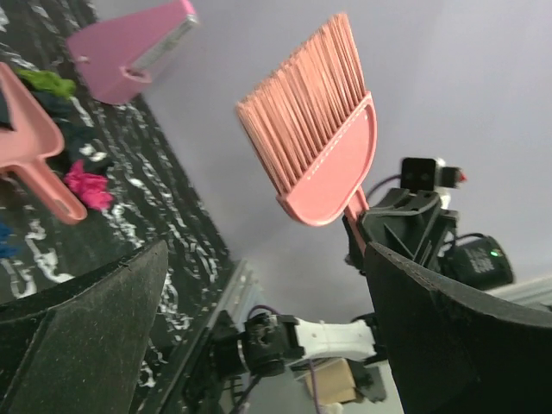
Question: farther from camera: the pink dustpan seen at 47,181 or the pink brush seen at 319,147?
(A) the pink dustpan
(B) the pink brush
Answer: A

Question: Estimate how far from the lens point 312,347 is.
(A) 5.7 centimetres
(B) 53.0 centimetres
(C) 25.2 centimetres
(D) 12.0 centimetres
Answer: B

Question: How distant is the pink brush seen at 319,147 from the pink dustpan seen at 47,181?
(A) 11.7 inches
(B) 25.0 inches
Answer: A

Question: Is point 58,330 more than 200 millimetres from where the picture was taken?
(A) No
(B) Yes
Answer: A

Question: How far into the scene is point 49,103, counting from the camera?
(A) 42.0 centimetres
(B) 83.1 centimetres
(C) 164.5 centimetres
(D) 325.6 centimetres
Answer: A

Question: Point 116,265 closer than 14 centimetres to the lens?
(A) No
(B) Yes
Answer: B

